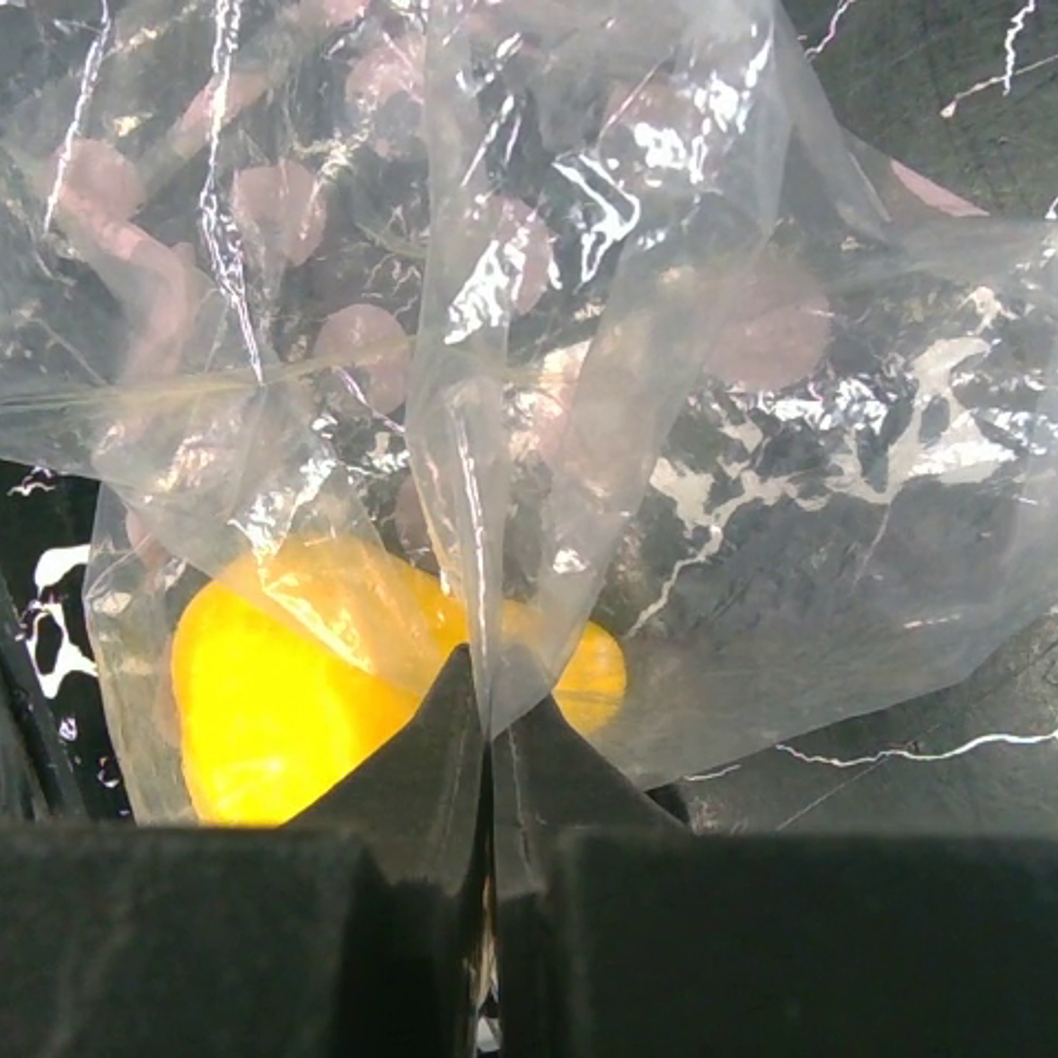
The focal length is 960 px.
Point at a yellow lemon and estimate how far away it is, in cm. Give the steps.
Pixel: (289, 715)
Edge pixels: (183, 760), (409, 566)
Span in pixels = sqrt((409 - 183)**2 + (760 - 566)**2) = 298 px
True span ~ 5.5 cm
Depth = focal length * true span / span in pixels = 960 * 5.5 / 298 = 17.7 cm
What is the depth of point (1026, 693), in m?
0.18
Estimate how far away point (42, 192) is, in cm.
20.9
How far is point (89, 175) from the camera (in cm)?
20.7
